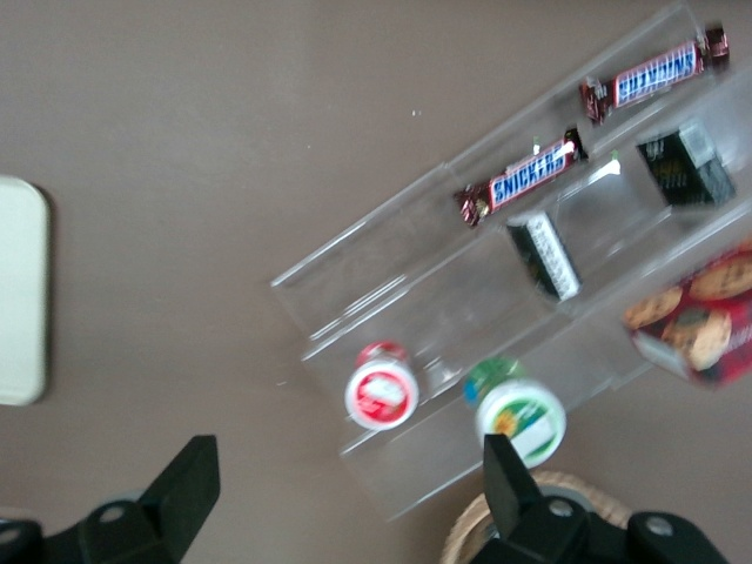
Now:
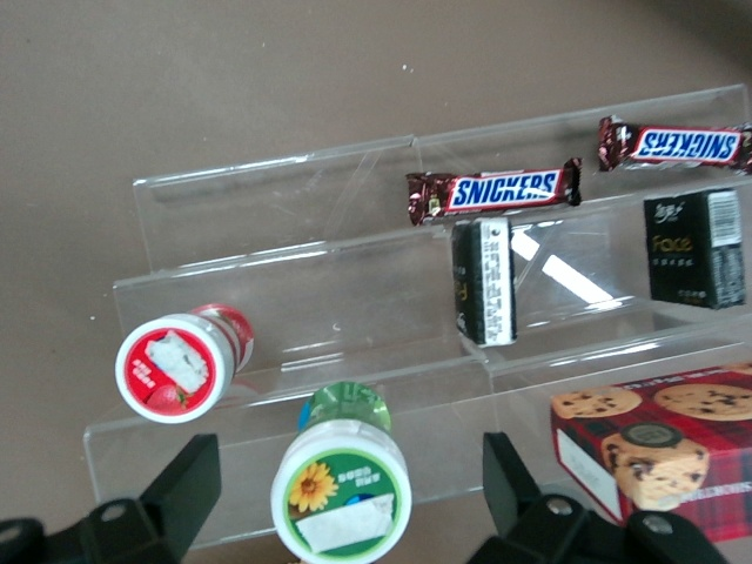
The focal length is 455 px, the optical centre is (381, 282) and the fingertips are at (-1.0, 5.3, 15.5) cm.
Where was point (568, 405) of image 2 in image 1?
[633, 320]
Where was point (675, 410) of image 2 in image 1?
[703, 298]
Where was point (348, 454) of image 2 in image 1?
[515, 402]
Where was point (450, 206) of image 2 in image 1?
[493, 205]
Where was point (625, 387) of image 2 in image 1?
[669, 290]
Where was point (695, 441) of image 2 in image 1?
[719, 310]
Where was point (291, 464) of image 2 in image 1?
[487, 421]
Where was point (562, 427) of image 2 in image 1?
[634, 335]
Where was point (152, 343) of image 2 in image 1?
[365, 386]
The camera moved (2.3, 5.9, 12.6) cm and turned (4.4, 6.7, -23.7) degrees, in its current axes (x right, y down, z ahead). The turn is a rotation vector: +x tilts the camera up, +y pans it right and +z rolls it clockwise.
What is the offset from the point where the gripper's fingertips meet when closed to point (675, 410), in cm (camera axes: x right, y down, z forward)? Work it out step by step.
In image 1: (703, 298)
Lens distortion: small
Without the rotation = (703, 298) rotated by (-4.4, -6.7, 23.7) degrees = (597, 441)
Parallax in x = 597 - 675 = -78 px
Pixels from centre = 597 - 381 = 216 px
Depth = (focal length * move right - pixels from centre * move ahead) / parallax = (455 * 2.3 - 216 * 12.6) / (-78) = (1046.5 - 2721.6) / (-78) = -1675.1 / (-78) = 21.5 cm
Right of the camera: about 14.1 cm
Down from the camera: about 6.1 cm
From the fingertips = (right, down, depth) - fingertips = (14.1, 6.1, 21.5) - (-1.0, 5.3, 15.5) = (15.1, 0.8, 6.0) cm
Between the fingers? no
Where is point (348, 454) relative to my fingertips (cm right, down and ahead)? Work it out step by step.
In image 1: (515, 402)
Lens distortion: small
Without the rotation = (515, 402) rotated by (-4.4, -6.7, 23.7) degrees = (397, 470)
Parallax in x = 397 - 348 = 49 px
Pixels from centre = 397 - 381 = 16 px
Depth = (focal length * move right - pixels from centre * move ahead) / parallax = (455 * 2.3 - 16 * 12.6) / 49 = (1046.5 - 201.6) / 49 = 844.9 / 49 = 17.2 cm
Right of the camera = (x - centre x) * depth / focal length = (348 - 381) * 17.2 / 455 = -1.2 cm
Down from the camera = (y - centre y) * depth / focal length = (454 - 282) * 17.2 / 455 = 6.5 cm
From the fingertips = (right, down, depth) - fingertips = (-1.2, 6.5, 17.2) - (-1.0, 5.3, 15.5) = (-0.2, 1.2, 1.7) cm
Between the fingers? no
